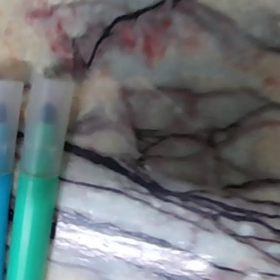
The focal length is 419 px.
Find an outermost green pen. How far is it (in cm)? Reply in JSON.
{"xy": [32, 214], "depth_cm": 15.3}
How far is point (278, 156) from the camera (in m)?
0.144
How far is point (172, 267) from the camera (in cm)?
15.4
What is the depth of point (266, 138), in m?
0.144
